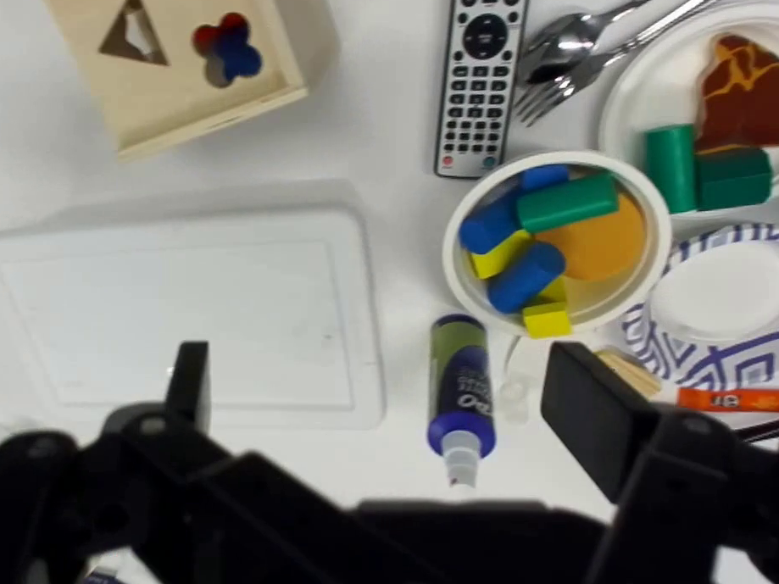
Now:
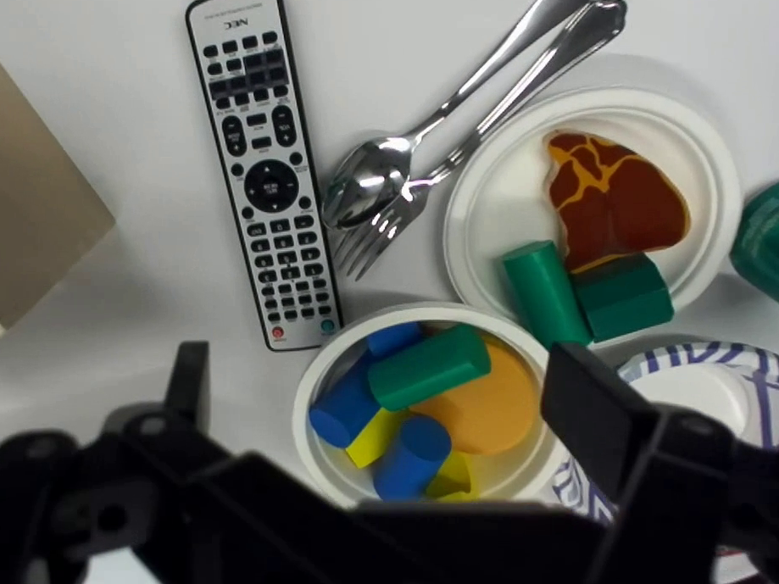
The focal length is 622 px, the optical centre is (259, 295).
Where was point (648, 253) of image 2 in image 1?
[764, 148]
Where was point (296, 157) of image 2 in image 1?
[513, 16]
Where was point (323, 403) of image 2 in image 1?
[476, 217]
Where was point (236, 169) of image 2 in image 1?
[462, 17]
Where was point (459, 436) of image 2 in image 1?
[571, 260]
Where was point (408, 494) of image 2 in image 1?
[514, 303]
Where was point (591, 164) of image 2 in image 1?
[745, 65]
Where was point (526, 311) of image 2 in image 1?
[653, 176]
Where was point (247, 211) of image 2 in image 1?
[458, 54]
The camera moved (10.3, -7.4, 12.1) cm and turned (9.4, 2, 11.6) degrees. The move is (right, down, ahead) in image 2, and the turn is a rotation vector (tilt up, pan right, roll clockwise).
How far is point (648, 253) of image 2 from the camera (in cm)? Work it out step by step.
Match in image 1: (764, 148)
Lens distortion: small
Without the rotation = (764, 148) rotated by (-9.4, -2, -11.6) degrees = (685, 165)
Shift in y = 165 − 253 = -88 px
Pixels from centre = 165 − 295 = -130 px
Depth = (focal length × move down − pixels from centre × move ahead) ÷ shift = (622 × (-7.4) − (-130) × 12.1) ÷ (-88) = (-4602.8 − (-1573)) ÷ (-88) = -3029.8 ÷ (-88) = 34.4 cm
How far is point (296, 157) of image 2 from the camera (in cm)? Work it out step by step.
Match in image 1: (513, 16)
Lens distortion: small
Without the rotation = (513, 16) rotated by (-9.4, -2, -11.6) degrees = (427, 94)
Shift in x = 427 − 296 = 131 px
Pixels from centre = 427 − 259 = 168 px
Depth = (focal length × move right − pixels from centre × move ahead) ÷ shift = (622 × 10.3 − 168 × 12.1) ÷ 131 = (6406.6 − 2032.8) ÷ 131 = 4373.8 ÷ 131 = 33.4 cm
